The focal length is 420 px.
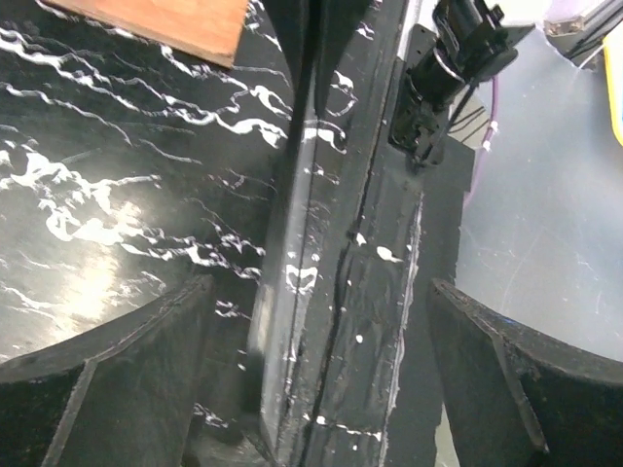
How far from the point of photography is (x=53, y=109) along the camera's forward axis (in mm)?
350

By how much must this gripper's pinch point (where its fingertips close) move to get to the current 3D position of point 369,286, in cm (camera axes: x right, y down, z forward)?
(5.4, 3.2, 25.7)

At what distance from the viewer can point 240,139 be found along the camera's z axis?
40.5cm

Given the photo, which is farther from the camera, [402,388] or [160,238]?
[402,388]

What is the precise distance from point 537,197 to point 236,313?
41.8 centimetres

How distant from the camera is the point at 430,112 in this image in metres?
0.50

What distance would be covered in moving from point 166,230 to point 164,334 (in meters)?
0.26

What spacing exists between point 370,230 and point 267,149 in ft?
0.43

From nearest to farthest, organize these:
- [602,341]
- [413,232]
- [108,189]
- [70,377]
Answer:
[70,377], [108,189], [413,232], [602,341]

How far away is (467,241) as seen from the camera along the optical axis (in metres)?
0.47

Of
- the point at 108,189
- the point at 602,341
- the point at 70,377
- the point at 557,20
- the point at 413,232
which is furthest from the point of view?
the point at 557,20

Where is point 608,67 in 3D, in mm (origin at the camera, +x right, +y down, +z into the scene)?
(485, -271, 665)

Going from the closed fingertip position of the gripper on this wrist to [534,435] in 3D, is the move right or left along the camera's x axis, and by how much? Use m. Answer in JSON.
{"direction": "right", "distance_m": 0.036}

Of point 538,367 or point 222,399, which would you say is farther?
point 222,399

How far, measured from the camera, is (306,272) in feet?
1.26

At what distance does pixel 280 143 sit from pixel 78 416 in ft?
1.22

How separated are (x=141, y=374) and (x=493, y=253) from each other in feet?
1.49

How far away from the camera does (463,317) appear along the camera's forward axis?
10.6 centimetres

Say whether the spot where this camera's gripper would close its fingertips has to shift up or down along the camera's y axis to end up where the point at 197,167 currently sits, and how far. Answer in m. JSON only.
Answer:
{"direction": "up", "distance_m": 0.078}

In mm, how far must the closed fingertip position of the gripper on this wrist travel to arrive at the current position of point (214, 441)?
225

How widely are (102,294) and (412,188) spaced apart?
0.32m

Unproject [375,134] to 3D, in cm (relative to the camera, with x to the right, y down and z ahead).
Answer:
(7.2, -11.1, 47.2)

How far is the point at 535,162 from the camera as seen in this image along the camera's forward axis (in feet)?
1.83

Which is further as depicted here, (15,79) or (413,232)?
(413,232)

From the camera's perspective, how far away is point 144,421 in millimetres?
93

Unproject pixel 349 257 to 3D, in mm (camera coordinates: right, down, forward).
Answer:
(38, 23, 411)

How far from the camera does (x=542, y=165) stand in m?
0.56
